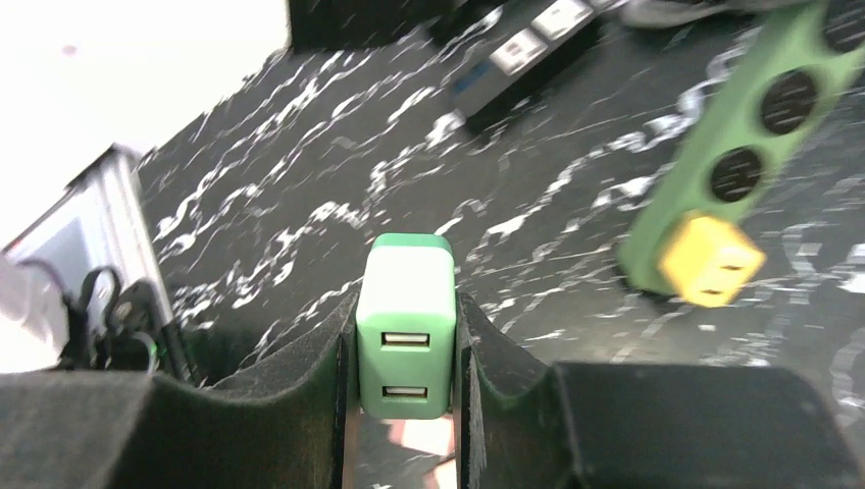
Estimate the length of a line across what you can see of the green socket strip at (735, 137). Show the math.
Actual span ~ 5.3 cm
Opposite edges: (703, 116), (782, 168)
Span in the image = sqrt((782 - 703)**2 + (168 - 116)**2) = 95 px
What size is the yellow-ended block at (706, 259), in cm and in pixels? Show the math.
Actual span ~ 5.1 cm
Opposite edges: (678, 292), (736, 226)
Span in the image = sqrt((736 - 678)**2 + (292 - 226)**2) = 88 px
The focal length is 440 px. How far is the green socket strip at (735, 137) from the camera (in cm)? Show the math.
Distance from the camera = focal length * actual span / span in the image = 440 * 5.3 / 95 = 24.5 cm
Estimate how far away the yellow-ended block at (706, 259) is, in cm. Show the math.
Distance from the camera = focal length * actual span / span in the image = 440 * 5.1 / 88 = 25.5 cm
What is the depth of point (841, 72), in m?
0.230
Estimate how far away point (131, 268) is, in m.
0.536
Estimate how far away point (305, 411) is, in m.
0.068
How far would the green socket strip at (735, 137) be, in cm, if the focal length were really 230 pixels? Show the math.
Distance from the camera = focal length * actual span / span in the image = 230 * 5.3 / 95 = 12.8 cm
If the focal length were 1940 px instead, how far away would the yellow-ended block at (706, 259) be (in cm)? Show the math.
Distance from the camera = focal length * actual span / span in the image = 1940 * 5.1 / 88 = 112.4 cm
